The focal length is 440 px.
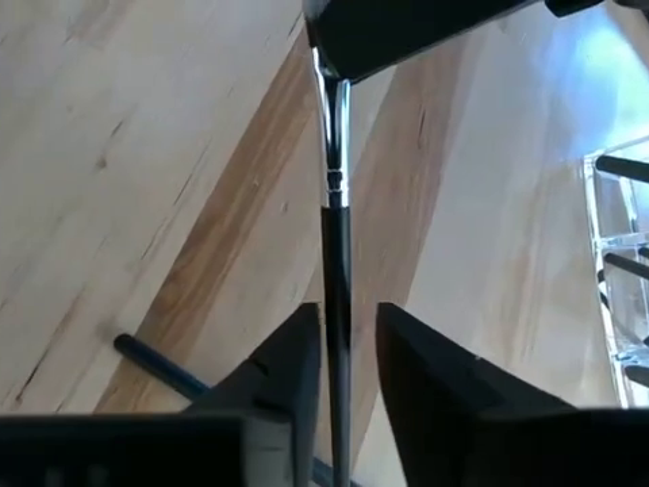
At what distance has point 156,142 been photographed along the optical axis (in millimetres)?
129

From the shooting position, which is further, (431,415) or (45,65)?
(45,65)

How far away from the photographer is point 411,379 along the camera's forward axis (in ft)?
0.263

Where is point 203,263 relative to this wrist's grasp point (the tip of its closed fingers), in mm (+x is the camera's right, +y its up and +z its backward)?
(-44, 12, -22)

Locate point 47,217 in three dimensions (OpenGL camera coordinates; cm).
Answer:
(-7.1, 0.7, -11.0)

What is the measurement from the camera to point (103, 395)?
112 mm

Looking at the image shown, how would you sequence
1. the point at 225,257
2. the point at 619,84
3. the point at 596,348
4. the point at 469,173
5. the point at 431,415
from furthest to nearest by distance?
the point at 619,84
the point at 596,348
the point at 469,173
the point at 225,257
the point at 431,415

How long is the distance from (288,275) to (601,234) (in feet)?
0.729

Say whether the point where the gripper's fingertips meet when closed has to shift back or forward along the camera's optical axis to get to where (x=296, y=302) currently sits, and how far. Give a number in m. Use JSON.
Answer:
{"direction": "forward", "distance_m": 0.039}

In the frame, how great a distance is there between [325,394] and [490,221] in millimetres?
122

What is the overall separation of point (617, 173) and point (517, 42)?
10.0 centimetres

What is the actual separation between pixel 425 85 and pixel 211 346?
15.0cm

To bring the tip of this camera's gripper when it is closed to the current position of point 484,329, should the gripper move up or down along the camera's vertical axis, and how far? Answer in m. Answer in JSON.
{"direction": "down", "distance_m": 0.021}

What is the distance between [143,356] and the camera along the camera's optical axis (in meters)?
0.118

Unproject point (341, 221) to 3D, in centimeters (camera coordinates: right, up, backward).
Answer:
(0.4, 0.5, -9.6)

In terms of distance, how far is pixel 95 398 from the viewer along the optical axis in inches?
4.34

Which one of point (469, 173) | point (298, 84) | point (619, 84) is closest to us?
point (298, 84)

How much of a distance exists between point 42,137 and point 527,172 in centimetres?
22.7

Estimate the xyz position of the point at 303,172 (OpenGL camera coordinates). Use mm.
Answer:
(-8, 26, -158)

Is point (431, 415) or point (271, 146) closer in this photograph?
point (431, 415)

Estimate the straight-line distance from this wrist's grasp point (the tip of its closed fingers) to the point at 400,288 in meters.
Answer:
0.071

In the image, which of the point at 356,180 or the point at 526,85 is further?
the point at 526,85

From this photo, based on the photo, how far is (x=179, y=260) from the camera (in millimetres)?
128

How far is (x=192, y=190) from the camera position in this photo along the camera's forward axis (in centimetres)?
13.3

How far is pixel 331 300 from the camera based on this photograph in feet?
0.327

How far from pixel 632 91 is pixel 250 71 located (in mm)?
330

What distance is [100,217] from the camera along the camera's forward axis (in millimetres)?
117
